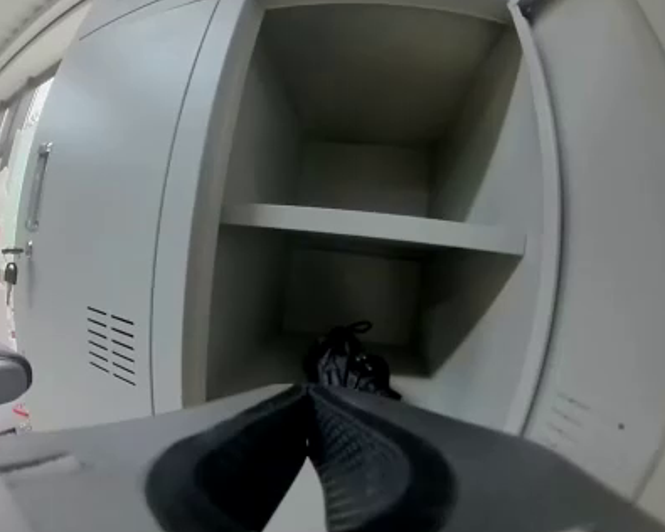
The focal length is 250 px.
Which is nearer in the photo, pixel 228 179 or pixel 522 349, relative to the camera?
pixel 522 349

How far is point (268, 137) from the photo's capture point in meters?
0.317

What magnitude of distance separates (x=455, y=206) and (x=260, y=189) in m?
0.297

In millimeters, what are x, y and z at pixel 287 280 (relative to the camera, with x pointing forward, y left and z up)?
(560, 101, -32)

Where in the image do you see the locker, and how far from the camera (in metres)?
[359, 229], 0.208 metres

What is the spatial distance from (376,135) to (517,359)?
47.9 centimetres

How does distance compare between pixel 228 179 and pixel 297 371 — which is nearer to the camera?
pixel 228 179

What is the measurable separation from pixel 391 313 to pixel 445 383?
0.235m

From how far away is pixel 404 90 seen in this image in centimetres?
32.9

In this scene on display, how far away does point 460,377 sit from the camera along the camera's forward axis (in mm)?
288

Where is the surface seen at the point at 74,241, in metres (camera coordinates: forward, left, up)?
(0.173, 0.245, 0.022)

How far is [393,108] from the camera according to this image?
0.386m

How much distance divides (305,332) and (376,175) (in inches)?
15.32

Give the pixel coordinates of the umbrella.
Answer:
[349, 359]

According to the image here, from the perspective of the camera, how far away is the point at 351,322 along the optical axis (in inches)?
22.21

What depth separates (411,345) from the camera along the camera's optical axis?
536 mm

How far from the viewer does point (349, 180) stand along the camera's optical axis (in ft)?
1.833

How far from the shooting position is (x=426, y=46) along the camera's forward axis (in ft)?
0.750
